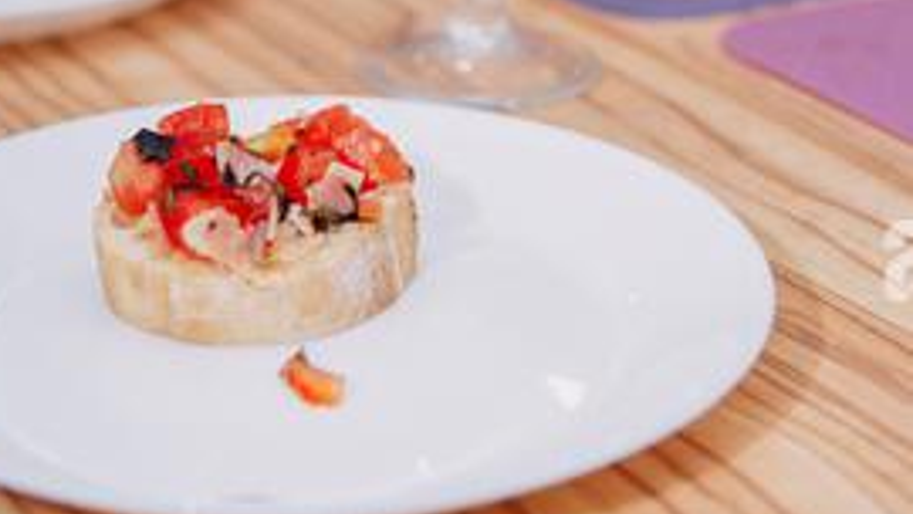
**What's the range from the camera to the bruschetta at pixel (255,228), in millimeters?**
Around 680 mm

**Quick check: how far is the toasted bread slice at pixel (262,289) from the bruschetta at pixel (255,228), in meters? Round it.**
Around 0.02 m

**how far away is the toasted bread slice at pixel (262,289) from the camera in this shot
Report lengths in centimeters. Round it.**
Around 67 cm

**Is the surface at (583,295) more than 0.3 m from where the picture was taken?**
Yes

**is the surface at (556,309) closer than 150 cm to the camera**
Yes

